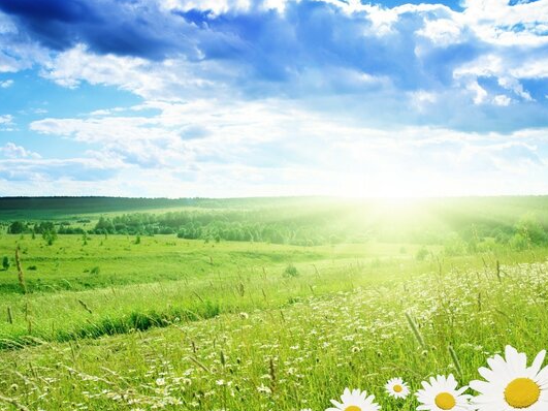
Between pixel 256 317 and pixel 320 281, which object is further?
pixel 320 281

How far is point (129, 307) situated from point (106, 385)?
397 inches

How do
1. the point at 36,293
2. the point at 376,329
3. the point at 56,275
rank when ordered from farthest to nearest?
the point at 56,275 > the point at 36,293 > the point at 376,329

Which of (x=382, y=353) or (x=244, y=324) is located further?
(x=244, y=324)

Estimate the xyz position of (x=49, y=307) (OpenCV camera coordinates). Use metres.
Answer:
(-10.96, 4.96, 24.00)

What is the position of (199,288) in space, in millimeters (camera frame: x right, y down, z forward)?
(-3389, 3794, 22447)

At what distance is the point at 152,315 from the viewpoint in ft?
46.7

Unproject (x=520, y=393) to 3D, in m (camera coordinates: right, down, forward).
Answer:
(0.79, 0.60, 1.58)

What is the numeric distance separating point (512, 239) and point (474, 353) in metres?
70.1

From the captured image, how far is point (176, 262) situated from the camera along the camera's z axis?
68.2 metres

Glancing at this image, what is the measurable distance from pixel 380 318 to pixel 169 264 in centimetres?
5917

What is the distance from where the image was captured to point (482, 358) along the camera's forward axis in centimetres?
578

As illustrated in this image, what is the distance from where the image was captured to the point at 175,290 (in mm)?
23186

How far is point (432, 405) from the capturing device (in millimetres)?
2148

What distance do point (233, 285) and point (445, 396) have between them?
16933 mm

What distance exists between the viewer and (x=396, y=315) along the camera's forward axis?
27.8 ft

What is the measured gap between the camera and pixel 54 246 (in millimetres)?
79611

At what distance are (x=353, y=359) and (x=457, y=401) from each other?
4057 mm

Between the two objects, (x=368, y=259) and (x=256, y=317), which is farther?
(x=368, y=259)

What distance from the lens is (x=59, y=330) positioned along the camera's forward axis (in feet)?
44.1

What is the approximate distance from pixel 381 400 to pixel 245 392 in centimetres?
149

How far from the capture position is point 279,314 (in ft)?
37.0

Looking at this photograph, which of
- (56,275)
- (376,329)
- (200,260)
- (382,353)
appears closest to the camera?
(382,353)
